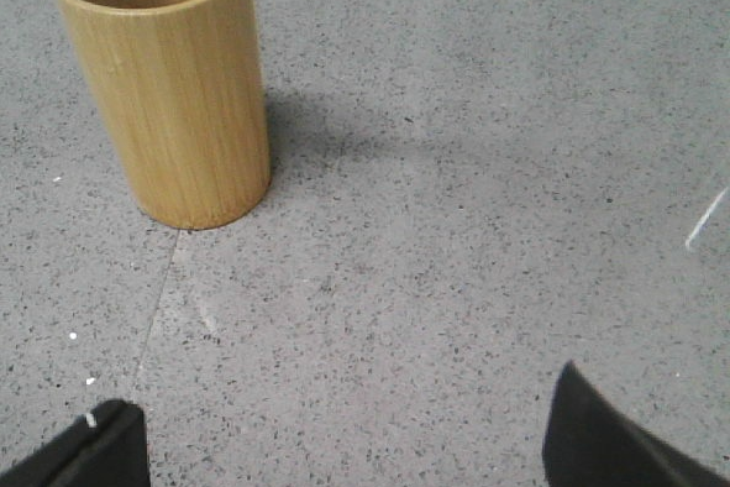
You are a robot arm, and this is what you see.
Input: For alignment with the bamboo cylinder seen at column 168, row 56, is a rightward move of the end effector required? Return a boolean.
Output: false
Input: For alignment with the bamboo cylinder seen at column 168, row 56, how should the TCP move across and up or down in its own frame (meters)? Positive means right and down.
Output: (-0.069, -0.065)
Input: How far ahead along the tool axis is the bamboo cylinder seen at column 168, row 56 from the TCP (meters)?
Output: 0.160
